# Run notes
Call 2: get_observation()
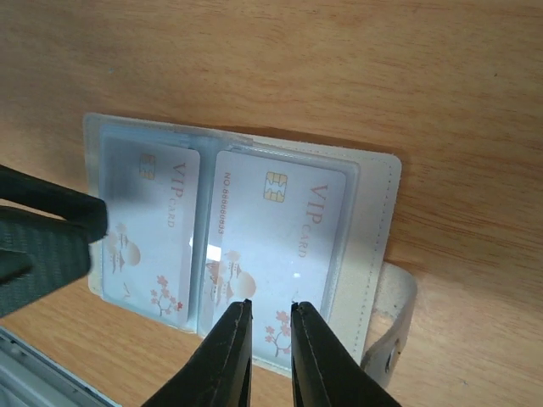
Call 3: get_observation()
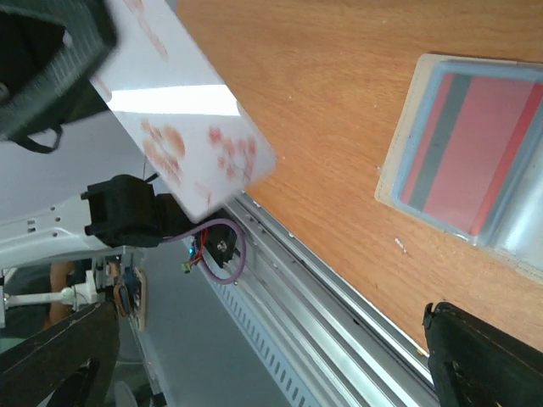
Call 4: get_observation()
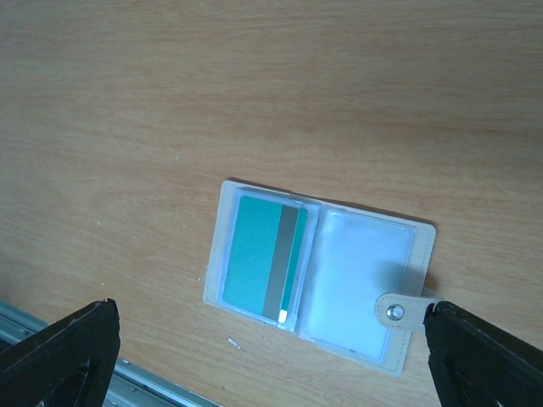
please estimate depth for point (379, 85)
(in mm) 224
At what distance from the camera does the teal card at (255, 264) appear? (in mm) 253
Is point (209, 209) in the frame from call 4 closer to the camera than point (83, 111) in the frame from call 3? no
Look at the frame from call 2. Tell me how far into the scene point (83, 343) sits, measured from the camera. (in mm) 216
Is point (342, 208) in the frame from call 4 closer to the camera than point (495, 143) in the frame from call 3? no
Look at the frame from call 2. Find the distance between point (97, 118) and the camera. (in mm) 177
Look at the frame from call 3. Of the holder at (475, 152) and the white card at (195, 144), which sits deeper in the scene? holder
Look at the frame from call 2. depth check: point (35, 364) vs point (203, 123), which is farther point (35, 364)
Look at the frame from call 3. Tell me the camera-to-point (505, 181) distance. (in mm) 180
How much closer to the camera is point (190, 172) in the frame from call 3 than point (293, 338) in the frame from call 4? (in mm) 128
